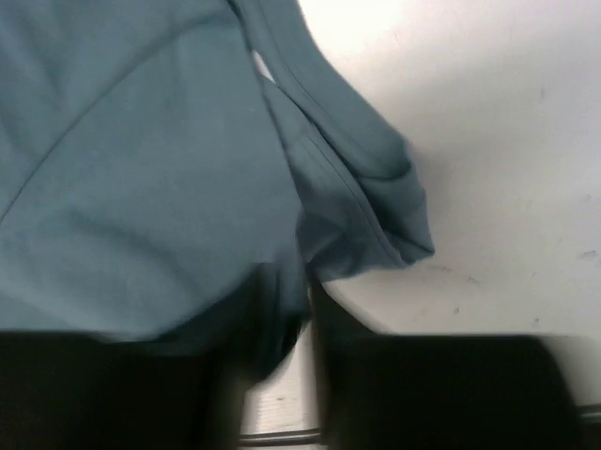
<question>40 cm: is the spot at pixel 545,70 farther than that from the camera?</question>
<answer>No.</answer>
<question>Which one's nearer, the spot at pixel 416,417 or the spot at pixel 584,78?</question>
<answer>The spot at pixel 416,417.</answer>
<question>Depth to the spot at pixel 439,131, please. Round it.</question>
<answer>Approx. 20 cm.</answer>
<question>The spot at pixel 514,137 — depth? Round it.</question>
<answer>Approx. 19 cm.</answer>
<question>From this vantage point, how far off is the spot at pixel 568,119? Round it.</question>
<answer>Approx. 18 cm.</answer>
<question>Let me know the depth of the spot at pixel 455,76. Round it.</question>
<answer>Approx. 18 cm.</answer>
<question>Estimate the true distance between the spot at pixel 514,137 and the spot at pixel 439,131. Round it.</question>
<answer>Approx. 4 cm.</answer>
